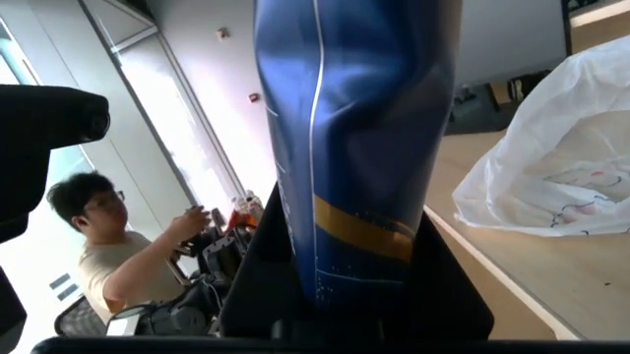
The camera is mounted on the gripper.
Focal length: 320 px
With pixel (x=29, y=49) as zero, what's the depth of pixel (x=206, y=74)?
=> 1.14 meters
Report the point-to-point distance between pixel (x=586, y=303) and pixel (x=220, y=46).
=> 3.50 meters
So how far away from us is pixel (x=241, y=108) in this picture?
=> 3.44 meters
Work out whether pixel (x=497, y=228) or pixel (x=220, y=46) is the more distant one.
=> pixel (x=220, y=46)
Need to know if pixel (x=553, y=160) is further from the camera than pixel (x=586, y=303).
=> yep
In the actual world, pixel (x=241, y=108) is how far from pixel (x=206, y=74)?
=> 0.49 meters
